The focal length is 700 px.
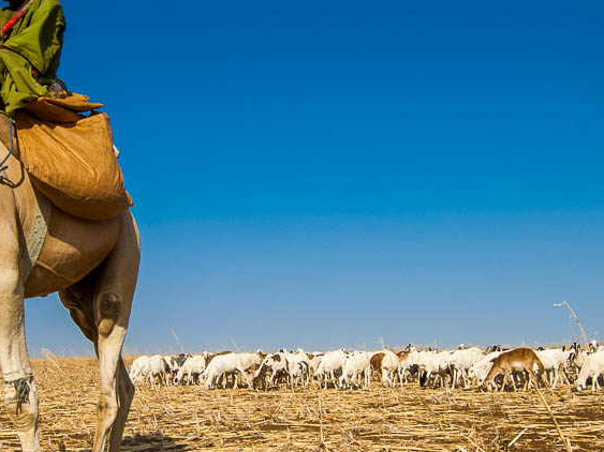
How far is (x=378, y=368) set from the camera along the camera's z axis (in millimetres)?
22641

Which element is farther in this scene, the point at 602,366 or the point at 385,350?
the point at 385,350

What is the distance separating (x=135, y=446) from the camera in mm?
8111

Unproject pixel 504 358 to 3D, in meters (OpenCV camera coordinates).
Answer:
(5.56, 3.70, 19.70)

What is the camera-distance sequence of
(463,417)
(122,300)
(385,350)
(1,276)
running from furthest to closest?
(385,350) → (463,417) → (122,300) → (1,276)

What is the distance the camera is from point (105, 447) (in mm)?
5450

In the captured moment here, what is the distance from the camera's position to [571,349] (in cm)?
2409

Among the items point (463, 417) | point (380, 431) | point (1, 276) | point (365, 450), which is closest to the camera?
point (1, 276)

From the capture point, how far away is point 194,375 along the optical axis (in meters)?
24.1

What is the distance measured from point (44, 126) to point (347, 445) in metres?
4.86

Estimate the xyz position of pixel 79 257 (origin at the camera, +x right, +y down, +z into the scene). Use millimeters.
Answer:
(-1725, 249, 5335)

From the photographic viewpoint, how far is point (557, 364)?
2027cm

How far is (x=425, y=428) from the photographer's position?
938 cm

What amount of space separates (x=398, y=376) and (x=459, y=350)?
6.74 ft

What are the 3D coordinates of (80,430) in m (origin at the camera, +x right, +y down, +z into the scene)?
(-3.10, 2.87, 9.52)

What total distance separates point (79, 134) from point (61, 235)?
760 millimetres

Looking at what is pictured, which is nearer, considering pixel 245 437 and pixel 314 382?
pixel 245 437

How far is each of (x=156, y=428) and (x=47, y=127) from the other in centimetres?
572

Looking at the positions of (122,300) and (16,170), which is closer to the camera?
(16,170)

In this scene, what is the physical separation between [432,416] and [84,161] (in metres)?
8.07

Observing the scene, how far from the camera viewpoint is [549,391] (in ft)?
56.6

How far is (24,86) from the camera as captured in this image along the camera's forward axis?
192 inches

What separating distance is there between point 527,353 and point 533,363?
31cm
